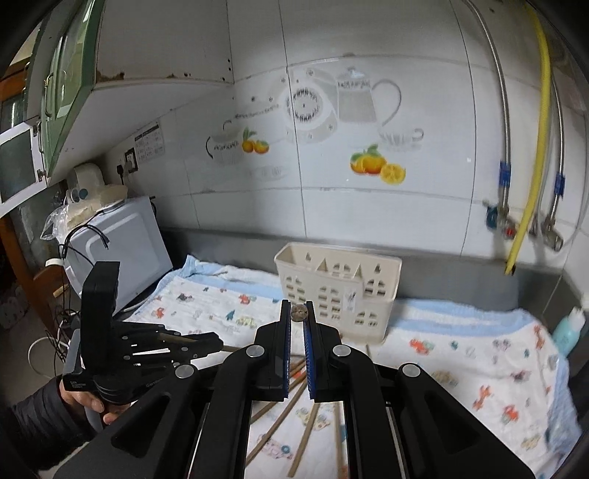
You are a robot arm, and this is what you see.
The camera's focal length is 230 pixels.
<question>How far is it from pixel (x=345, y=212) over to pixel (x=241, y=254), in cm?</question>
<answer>27.8</answer>
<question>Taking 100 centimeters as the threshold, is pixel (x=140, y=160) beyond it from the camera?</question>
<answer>no</answer>
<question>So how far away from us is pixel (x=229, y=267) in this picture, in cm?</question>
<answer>56.6</answer>
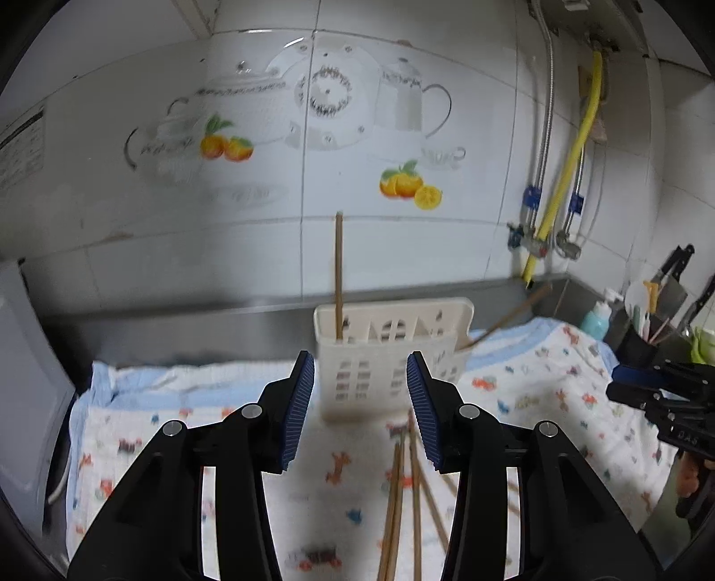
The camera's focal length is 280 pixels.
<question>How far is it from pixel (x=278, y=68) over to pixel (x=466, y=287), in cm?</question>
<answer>43.3</answer>
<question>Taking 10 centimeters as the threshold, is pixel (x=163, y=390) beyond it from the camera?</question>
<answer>yes</answer>
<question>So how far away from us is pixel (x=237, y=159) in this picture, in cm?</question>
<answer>27.2</answer>
